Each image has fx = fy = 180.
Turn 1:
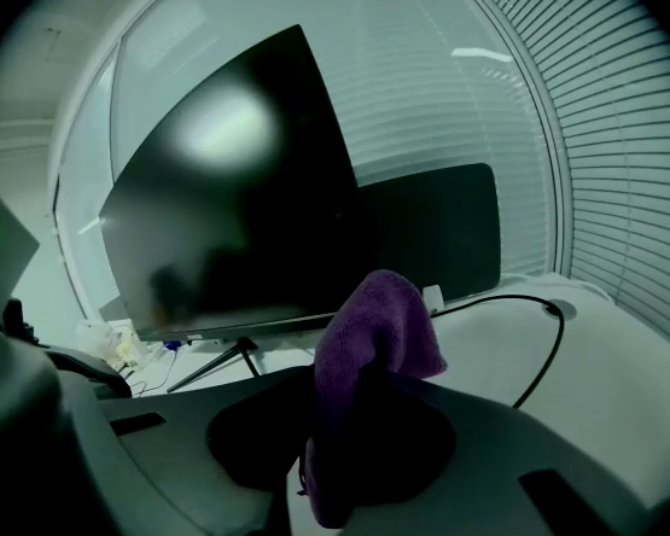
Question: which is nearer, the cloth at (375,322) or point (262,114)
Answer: the cloth at (375,322)

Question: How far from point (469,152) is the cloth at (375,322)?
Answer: 386 mm

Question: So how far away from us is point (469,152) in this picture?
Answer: 270 mm

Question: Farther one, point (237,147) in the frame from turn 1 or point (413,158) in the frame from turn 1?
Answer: point (413,158) in the frame from turn 1

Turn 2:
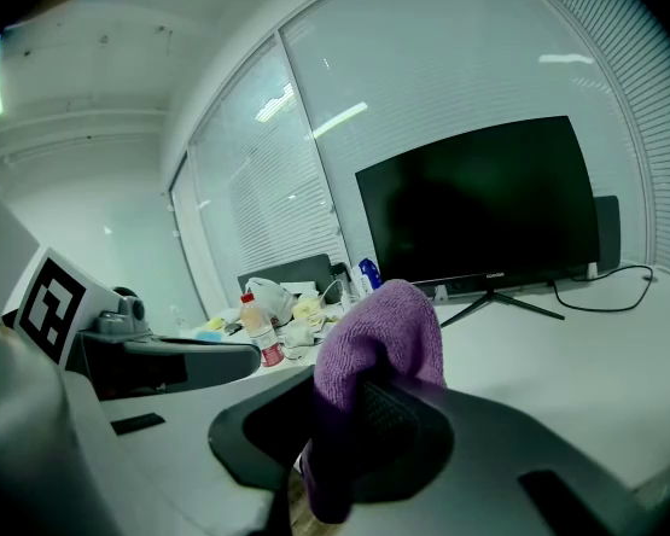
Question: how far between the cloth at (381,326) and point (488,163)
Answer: 497 mm

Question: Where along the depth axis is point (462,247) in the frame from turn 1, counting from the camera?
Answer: 287 mm

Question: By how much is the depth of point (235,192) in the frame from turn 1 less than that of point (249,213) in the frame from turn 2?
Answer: 851 mm

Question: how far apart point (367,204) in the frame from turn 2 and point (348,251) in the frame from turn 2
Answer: 273 mm

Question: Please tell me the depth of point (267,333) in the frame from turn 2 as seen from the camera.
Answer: 421 mm

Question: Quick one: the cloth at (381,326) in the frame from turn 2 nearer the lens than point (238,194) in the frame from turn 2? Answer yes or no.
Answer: yes

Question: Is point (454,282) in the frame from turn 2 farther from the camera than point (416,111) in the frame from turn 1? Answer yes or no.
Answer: yes

